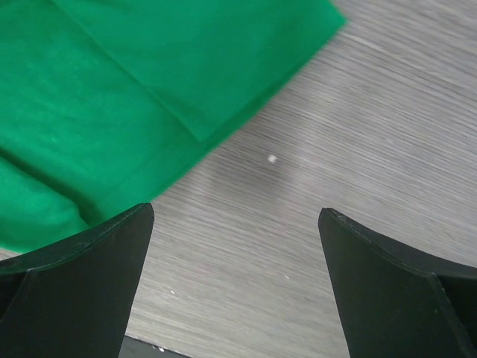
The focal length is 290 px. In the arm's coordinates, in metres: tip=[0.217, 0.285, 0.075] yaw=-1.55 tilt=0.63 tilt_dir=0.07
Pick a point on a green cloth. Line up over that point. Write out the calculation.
Green cloth: at (121, 91)
Where the gripper would land: (238, 183)
Error right in the image ≈ -0.077 m
Error up in the image ≈ 0.063 m
Image right, in the arm's axes = (cos(yaw), sin(yaw)) = (cos(-1.55), sin(-1.55)) = (0.021, -1.000)
Image up, in the arm's axes = (-sin(yaw), cos(yaw)) = (1.000, 0.021)
Move = error right · image right + error up · image up = -0.077 · (0.021, -1.000) + 0.063 · (1.000, 0.021) = (0.061, 0.078) m
Target = tip + move = (0.217, 0.285) + (0.061, 0.078) = (0.278, 0.363) m
Distance to move = √(0.061² + 0.078²) = 0.099 m
Lined up already (within 0.02 m)? 0.099 ≥ 0.02, so no
